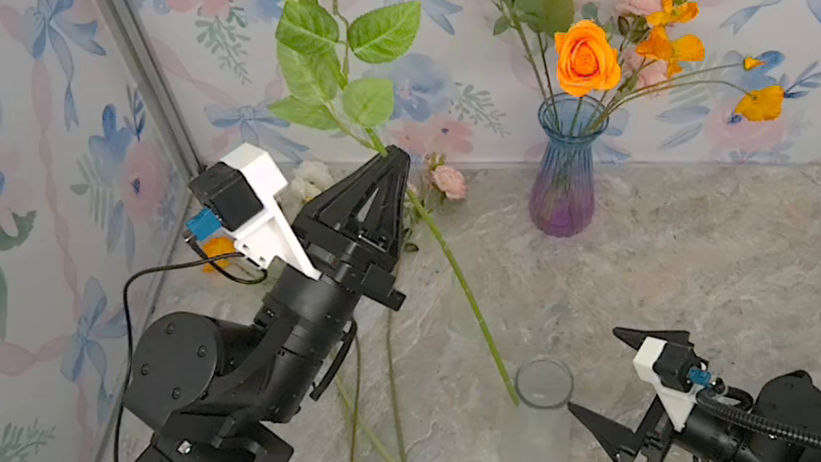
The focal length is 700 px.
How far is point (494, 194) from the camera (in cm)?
121.5
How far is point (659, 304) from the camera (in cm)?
106.5
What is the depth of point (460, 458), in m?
0.91
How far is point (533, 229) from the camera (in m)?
1.14
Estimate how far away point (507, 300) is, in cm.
106.4
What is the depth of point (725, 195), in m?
1.20
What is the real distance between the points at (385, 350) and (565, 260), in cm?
32.1
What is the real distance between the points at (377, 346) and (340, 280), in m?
0.58
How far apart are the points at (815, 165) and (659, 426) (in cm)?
80.8
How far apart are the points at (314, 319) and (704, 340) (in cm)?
70.4
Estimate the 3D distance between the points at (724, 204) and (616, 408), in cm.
43.6
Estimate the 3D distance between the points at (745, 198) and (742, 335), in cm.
27.7
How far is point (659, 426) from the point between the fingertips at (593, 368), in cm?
9.9
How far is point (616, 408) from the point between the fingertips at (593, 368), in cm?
26.4
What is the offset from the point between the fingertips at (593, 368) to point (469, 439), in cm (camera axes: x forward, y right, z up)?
20.7, -13.2, -13.2
